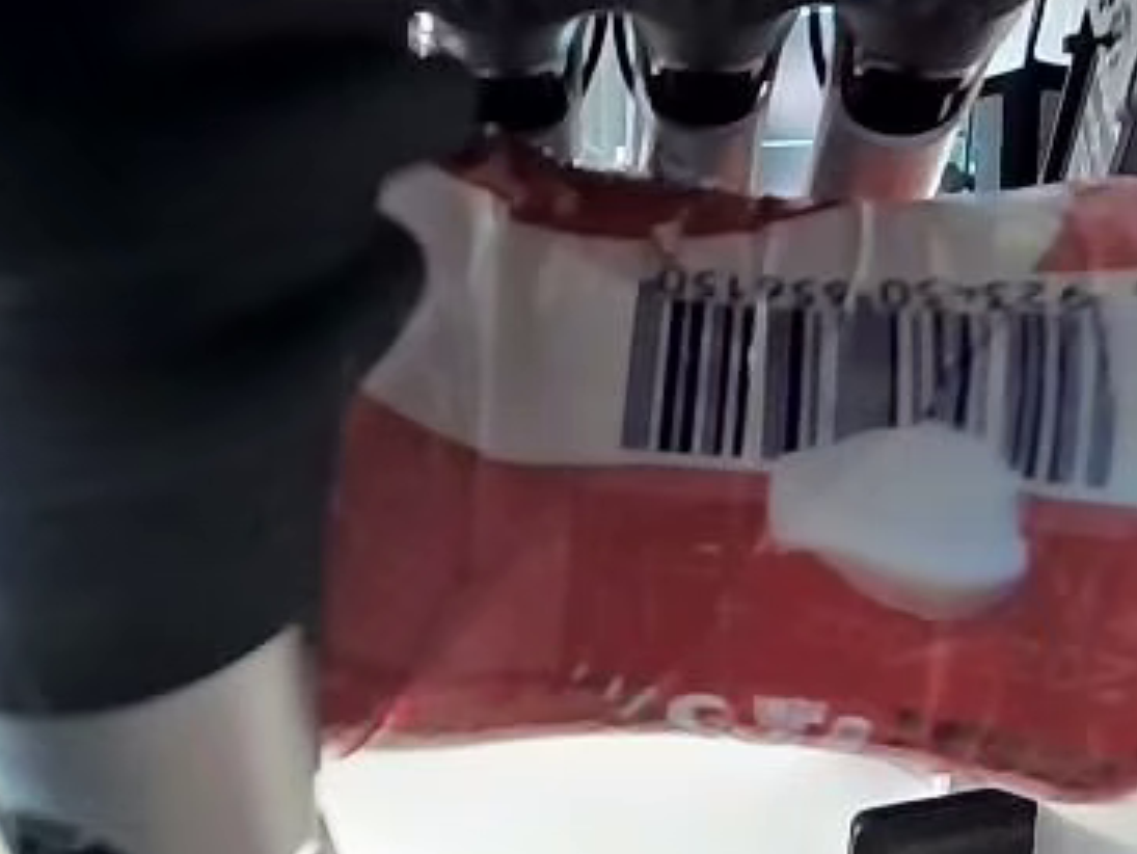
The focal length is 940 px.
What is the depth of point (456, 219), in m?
0.089
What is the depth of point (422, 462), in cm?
8.7
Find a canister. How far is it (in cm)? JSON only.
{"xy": [851, 540], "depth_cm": 8.6}
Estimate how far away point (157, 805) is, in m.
0.070
